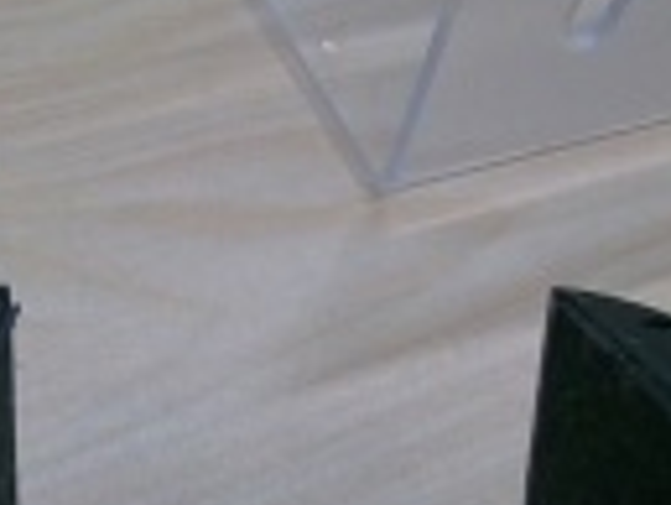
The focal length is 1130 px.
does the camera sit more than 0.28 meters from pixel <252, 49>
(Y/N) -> N
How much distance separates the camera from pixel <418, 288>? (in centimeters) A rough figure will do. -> Maybe 19 centimeters.
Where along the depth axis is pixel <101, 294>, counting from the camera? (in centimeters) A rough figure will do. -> About 17 centimeters.
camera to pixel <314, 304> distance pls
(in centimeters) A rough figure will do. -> About 18 centimeters from the camera.
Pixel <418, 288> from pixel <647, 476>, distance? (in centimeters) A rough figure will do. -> Around 10 centimeters.
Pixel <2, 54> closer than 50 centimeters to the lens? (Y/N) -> Y
